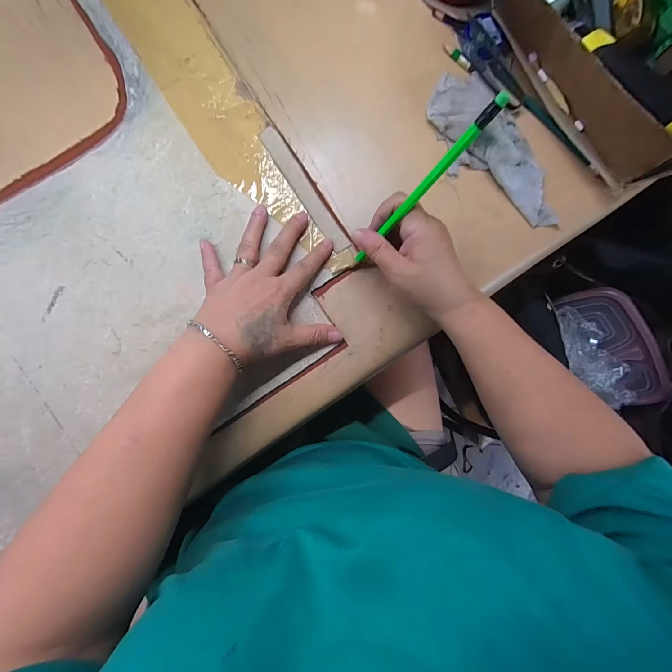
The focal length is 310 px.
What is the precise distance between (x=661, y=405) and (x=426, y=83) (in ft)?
1.686

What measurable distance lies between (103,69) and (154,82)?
0.161 ft

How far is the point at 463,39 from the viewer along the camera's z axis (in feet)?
1.023

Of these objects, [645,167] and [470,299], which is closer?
[470,299]

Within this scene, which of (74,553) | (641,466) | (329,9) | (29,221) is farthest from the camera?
(329,9)

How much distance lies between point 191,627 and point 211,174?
1.059 feet

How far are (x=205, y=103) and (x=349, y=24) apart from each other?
0.166m

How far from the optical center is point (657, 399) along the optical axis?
1.412 ft

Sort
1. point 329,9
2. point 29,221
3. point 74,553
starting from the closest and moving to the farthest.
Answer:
point 74,553, point 29,221, point 329,9

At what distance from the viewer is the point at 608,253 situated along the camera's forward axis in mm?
407

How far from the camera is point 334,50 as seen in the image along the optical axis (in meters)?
0.314

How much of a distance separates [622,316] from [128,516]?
1.867ft

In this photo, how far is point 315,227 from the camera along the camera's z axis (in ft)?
0.997

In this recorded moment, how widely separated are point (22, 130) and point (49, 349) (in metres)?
0.204

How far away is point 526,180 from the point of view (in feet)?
1.018

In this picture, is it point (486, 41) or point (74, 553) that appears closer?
point (74, 553)

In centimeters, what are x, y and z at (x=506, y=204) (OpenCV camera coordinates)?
(17.0, -13.2, 31.5)

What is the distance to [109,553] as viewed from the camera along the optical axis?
0.168m

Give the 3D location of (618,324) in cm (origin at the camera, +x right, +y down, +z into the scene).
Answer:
(38.2, -1.6, 42.5)

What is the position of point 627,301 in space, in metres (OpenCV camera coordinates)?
(0.382, -0.045, 0.413)

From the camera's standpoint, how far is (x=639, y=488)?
0.664ft

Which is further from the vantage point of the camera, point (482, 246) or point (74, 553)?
point (482, 246)

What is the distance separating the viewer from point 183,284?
291mm
